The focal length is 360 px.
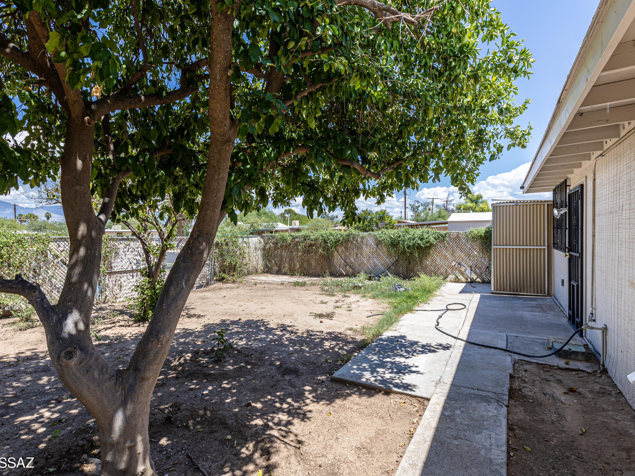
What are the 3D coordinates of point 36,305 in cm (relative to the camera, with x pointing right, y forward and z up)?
(-162, 205, -39)

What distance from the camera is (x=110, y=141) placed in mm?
2946

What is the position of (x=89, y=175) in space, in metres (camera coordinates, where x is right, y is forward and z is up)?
(-1.44, 2.24, 0.39)

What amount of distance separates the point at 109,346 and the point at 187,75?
14.6 feet

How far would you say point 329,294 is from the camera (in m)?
11.0

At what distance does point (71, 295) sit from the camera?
2.13 meters

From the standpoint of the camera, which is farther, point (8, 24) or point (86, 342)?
point (8, 24)

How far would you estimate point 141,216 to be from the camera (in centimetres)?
644

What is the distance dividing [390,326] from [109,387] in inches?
207

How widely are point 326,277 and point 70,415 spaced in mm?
11750

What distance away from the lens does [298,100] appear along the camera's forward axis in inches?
134

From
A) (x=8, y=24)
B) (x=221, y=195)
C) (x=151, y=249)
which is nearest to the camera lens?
(x=221, y=195)

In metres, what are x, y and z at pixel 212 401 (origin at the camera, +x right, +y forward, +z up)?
(-1.08, 3.68, -1.66)

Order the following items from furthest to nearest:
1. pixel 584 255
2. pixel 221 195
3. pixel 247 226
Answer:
pixel 247 226 → pixel 584 255 → pixel 221 195

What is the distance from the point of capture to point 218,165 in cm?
253

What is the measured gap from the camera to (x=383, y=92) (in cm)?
383

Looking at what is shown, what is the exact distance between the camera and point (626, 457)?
2793 millimetres

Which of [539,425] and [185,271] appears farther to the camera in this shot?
[539,425]

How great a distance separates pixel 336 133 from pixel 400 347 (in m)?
3.30

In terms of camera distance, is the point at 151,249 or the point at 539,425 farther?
the point at 151,249

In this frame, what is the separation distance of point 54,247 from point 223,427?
7393mm

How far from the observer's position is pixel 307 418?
3.39 meters

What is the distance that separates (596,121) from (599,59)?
5.86ft
